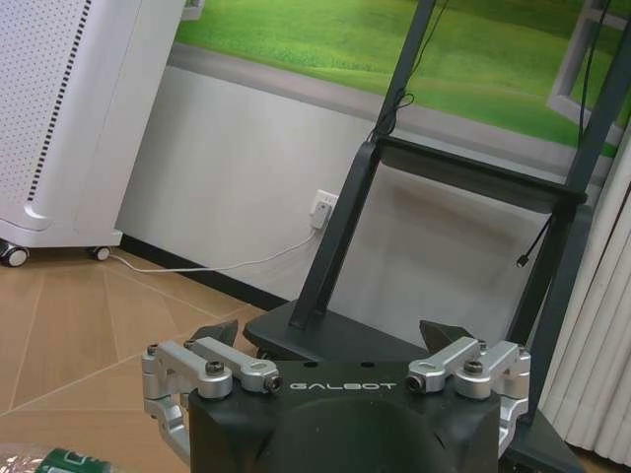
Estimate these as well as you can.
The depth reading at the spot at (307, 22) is 125.0 centimeters.
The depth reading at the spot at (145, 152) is 137.8 centimeters.
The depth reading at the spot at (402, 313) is 118.1 centimeters.
